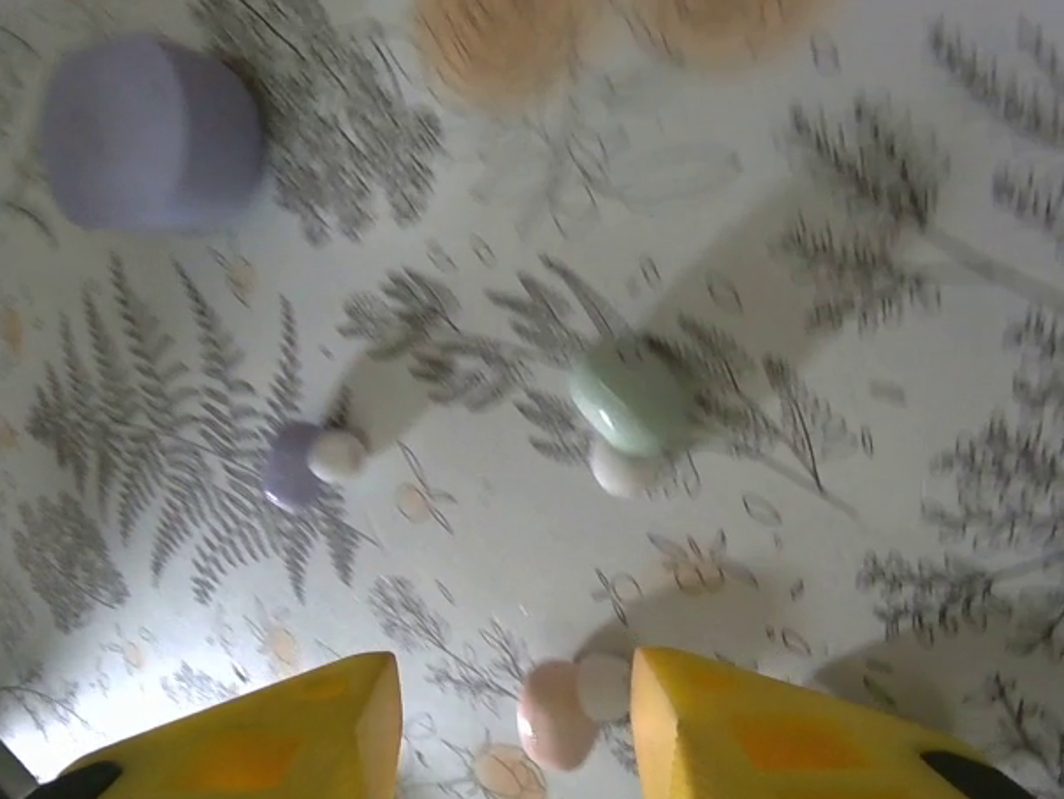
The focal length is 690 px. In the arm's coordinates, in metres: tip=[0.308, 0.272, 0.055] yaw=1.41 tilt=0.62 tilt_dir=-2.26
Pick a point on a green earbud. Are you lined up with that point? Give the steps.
Green earbud: at (630, 403)
Going straight down, the gripper lands at: (635, 580)
Error right in the picture: about 0.003 m
Error up in the picture: about 0.035 m
Picture right, in the arm's axes = (cos(yaw), sin(yaw)) = (cos(1.41), sin(1.41)) = (0.160, 0.987)
Picture up, in the arm's axes = (-sin(yaw), cos(yaw)) = (-0.987, 0.160)
Move = error right * picture right + error up * picture up = 0.003 * (0.160, 0.987) + 0.035 * (-0.987, 0.160) = (-0.034, 0.009) m
New position = tip + move = (0.308, 0.272) + (-0.034, 0.009) = (0.274, 0.281) m
Length of the move = sqrt((-0.034)^2 + 0.009^2) = 0.035 m
Lined up (within 0.02 m)? 0.035 >= 0.02, so no
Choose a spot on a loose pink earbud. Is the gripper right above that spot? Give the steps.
Loose pink earbud: at (554, 710)
Going straight down, the gripper lands at: (635, 580)
Error right in the picture: about -0.012 m
Error up in the picture: about -0.025 m
Picture right, in the arm's axes = (cos(yaw), sin(yaw)) = (cos(1.41), sin(1.41)) = (0.160, 0.987)
Picture up, in the arm's axes = (-sin(yaw), cos(yaw)) = (-0.987, 0.160)
Move = error right * picture right + error up * picture up = -0.012 * (0.160, 0.987) + (-0.025) * (-0.987, 0.160) = (0.023, -0.016) m
New position = tip + move = (0.308, 0.272) + (0.023, -0.016) = (0.331, 0.256) m
Length of the move = sqrt(0.023^2 + (-0.016)^2) = 0.028 m
Lined up (within 0.02 m)? 0.028 >= 0.02, so no
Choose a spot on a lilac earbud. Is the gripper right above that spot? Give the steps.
Lilac earbud: at (315, 463)
Going straight down, the gripper lands at: (635, 580)
Error right in the picture: about -0.070 m
Error up in the picture: about 0.018 m
Picture right, in the arm's axes = (cos(yaw), sin(yaw)) = (cos(1.41), sin(1.41)) = (0.160, 0.987)
Picture up, in the arm's axes = (-sin(yaw), cos(yaw)) = (-0.987, 0.160)
Move = error right * picture right + error up * picture up = -0.070 * (0.160, 0.987) + 0.018 * (-0.987, 0.160) = (-0.029, -0.066) m
New position = tip + move = (0.308, 0.272) + (-0.029, -0.066) = (0.279, 0.206) m
Length of the move = sqrt((-0.029)^2 + (-0.066)^2) = 0.072 m
Lined up (within 0.02 m)? 0.072 >= 0.02, so no
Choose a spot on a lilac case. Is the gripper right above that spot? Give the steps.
Lilac case: at (152, 132)
Going straight down, the gripper lands at: (635, 580)
Error right in the picture: about -0.097 m
Error up in the picture: about 0.090 m
Picture right, in the arm's axes = (cos(yaw), sin(yaw)) = (cos(1.41), sin(1.41)) = (0.160, 0.987)
Picture up, in the arm's axes = (-sin(yaw), cos(yaw)) = (-0.987, 0.160)
Move = error right * picture right + error up * picture up = -0.097 * (0.160, 0.987) + 0.090 * (-0.987, 0.160) = (-0.104, -0.081) m
New position = tip + move = (0.308, 0.272) + (-0.104, -0.081) = (0.204, 0.191) m
Length of the move = sqrt((-0.104)^2 + (-0.081)^2) = 0.132 m
Lined up (within 0.02 m)? 0.132 >= 0.02, so no
